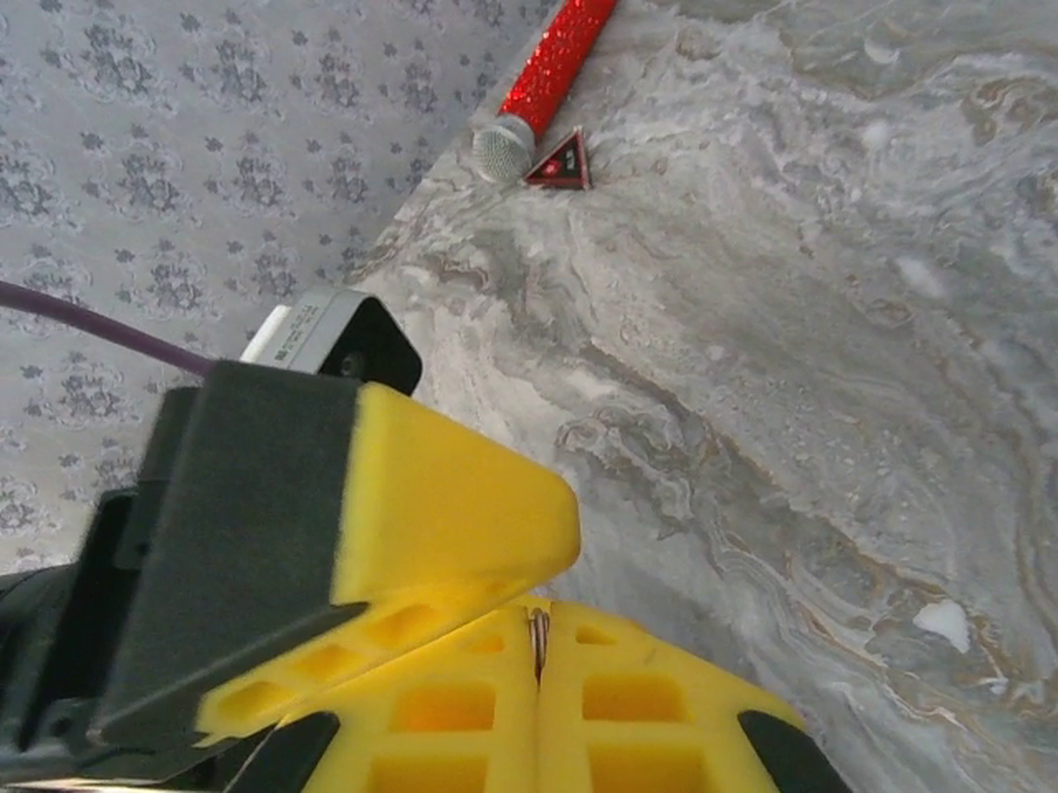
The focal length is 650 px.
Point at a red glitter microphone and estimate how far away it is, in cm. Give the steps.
Position in the image: (505, 147)
Edge pixels: (520, 74), (564, 97)
Size in the image = √((564 - 520)² + (97 - 74)²) = 50 px
Real size ≈ 4.1 cm
Depth = focal length × real size / size in the image = 650 × 4.1 / 50 = 53.3 cm
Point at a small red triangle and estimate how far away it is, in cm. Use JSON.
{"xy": [564, 169], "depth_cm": 51.0}
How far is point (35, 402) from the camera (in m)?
0.51
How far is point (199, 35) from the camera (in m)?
0.49
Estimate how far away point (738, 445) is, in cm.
35.5
